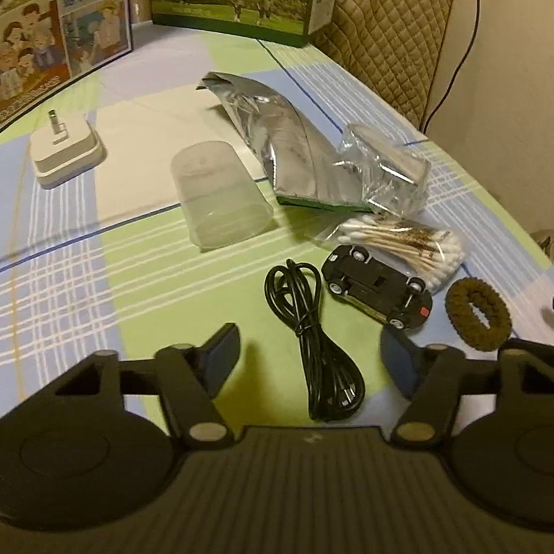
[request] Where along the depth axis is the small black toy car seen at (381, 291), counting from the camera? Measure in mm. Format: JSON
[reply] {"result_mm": 197}
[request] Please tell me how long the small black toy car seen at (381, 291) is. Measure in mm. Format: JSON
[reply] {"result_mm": 68}
